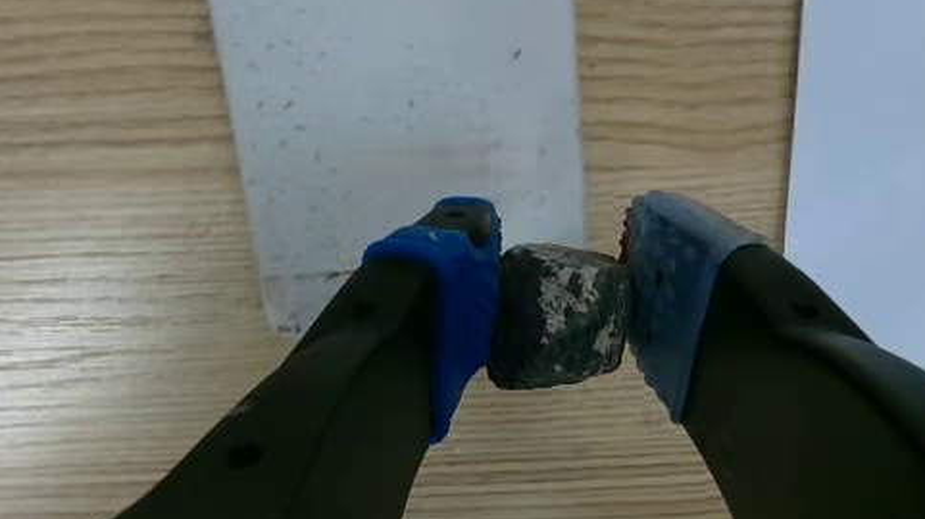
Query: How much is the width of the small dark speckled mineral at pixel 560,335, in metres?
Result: 0.022
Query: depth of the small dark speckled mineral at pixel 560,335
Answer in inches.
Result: 5.0
